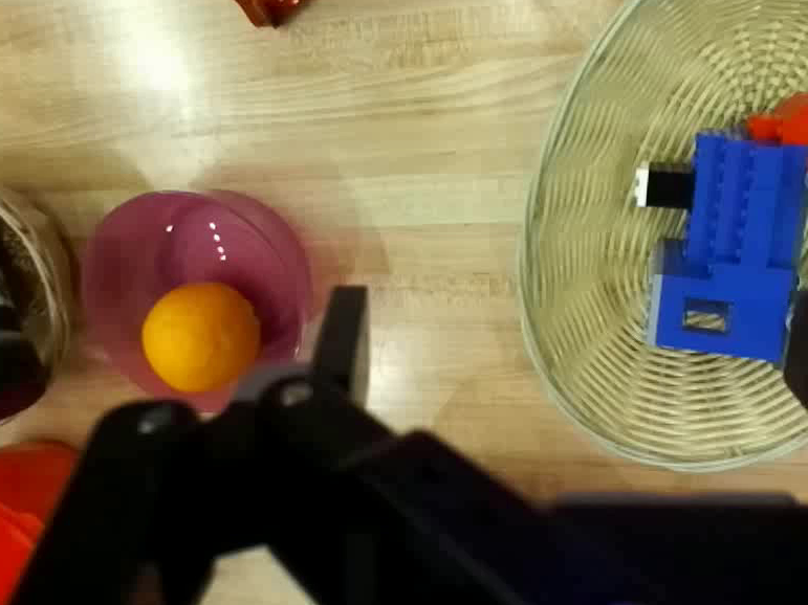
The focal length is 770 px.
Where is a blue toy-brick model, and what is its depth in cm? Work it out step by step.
Pixel: (725, 272)
Edges: (713, 351), (744, 140)
Span in the image = sqrt((744 - 713)^2 + (351 - 140)^2) = 213 px
Physical span: about 8.4 cm
Distance from the camera = focal length * physical span / span in the image = 770 * 8.4 / 213 = 30.4 cm
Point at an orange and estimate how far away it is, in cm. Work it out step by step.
Pixel: (199, 330)
Edges: (160, 377), (241, 296)
Span in the image = sqrt((241 - 160)^2 + (377 - 296)^2) = 115 px
Physical span: about 5.3 cm
Distance from the camera = focal length * physical span / span in the image = 770 * 5.3 / 115 = 35.5 cm
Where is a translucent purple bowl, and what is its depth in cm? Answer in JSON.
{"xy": [175, 239], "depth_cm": 42.3}
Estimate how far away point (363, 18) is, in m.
0.36
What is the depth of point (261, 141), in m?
0.40
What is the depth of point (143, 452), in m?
0.10
